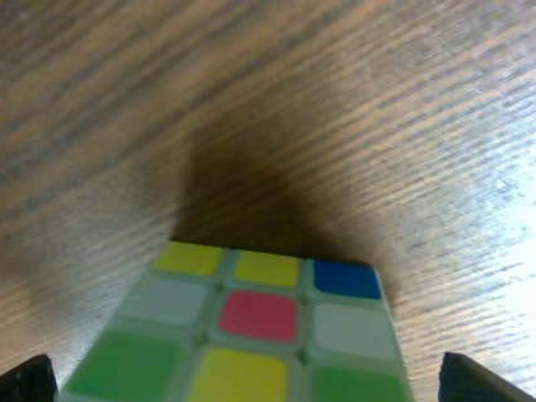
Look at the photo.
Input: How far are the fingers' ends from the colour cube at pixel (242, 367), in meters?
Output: 0.026 meters.
